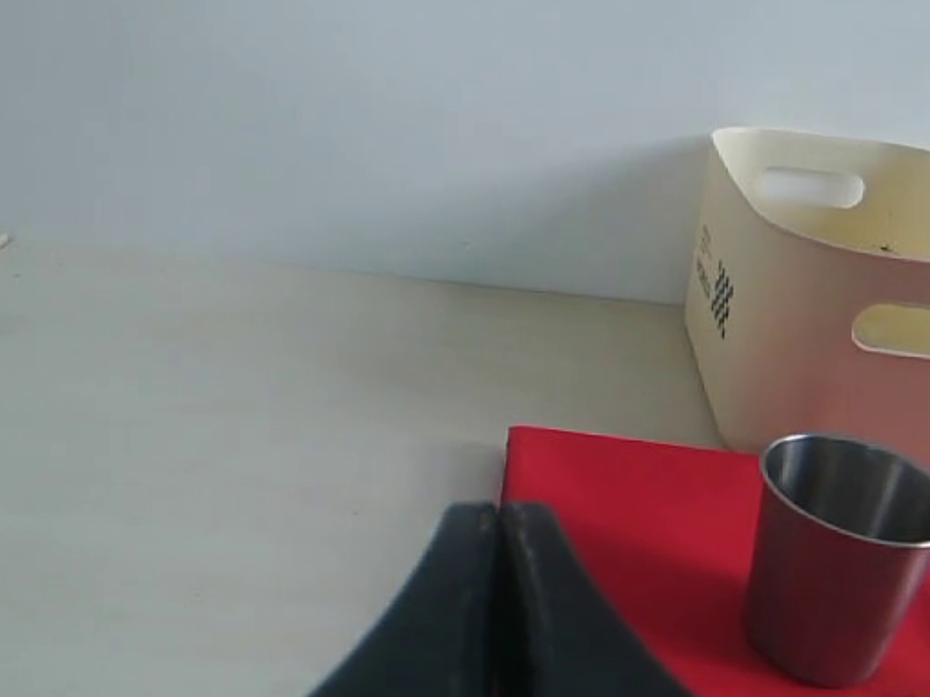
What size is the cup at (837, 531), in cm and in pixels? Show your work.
Actual size ≈ 9.9 cm
Endpoints: (763, 654), (886, 450)
Apparent size = √((886 - 763)² + (654 - 450)²) = 238 px
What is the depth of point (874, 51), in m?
0.62
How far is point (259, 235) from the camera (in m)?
0.69
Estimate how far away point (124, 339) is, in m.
0.58
